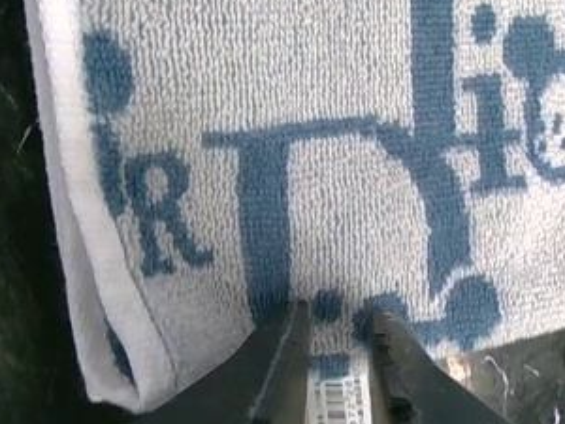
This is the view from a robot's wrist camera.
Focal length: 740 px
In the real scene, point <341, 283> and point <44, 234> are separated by 5.9 cm, point to point.
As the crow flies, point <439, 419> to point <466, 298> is 7.3 cm.
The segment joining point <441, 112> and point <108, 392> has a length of 8.6 cm.
